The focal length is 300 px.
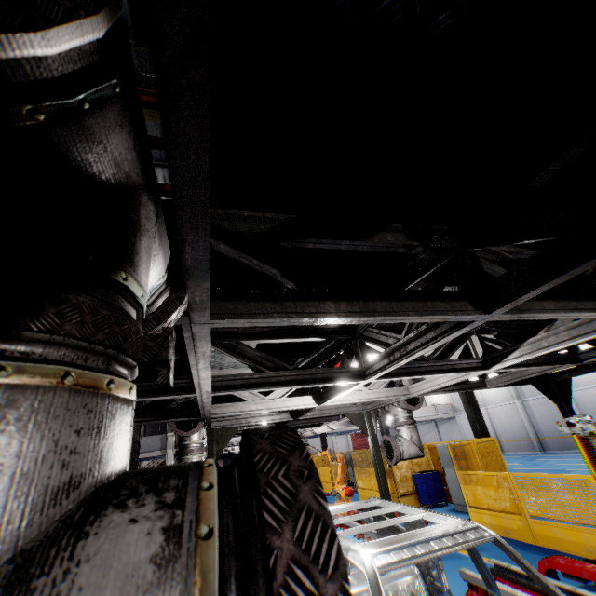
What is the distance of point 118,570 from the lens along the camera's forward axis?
1.21 feet

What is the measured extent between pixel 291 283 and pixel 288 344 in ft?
9.33

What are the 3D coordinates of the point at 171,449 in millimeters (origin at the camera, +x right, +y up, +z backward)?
(-10421, -12497, -24609)

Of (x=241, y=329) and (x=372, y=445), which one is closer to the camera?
(x=241, y=329)

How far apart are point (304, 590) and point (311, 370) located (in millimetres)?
3424

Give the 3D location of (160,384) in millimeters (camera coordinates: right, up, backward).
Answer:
(-321, -201, -697)

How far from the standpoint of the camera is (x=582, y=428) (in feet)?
13.1

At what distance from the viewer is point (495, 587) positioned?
10.1ft

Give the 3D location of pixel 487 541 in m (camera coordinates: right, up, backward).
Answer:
(1.78, -2.29, -2.80)

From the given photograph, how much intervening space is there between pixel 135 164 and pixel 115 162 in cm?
6

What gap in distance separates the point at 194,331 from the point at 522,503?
9731 millimetres

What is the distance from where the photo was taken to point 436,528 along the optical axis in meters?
3.03

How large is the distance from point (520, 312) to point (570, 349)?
13.9 ft

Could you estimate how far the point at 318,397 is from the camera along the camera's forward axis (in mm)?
5586

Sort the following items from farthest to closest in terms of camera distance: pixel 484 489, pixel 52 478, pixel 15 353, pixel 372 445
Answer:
pixel 484 489, pixel 372 445, pixel 15 353, pixel 52 478

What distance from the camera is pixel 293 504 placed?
0.41 m

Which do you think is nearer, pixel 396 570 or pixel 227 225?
pixel 227 225

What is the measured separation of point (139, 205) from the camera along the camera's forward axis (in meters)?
0.76

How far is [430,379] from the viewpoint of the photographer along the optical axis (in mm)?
5527

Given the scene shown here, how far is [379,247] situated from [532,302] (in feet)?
4.32

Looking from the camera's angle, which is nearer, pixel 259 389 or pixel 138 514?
pixel 138 514

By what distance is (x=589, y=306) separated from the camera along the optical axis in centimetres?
252

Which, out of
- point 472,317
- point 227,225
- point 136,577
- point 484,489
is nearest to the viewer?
point 136,577
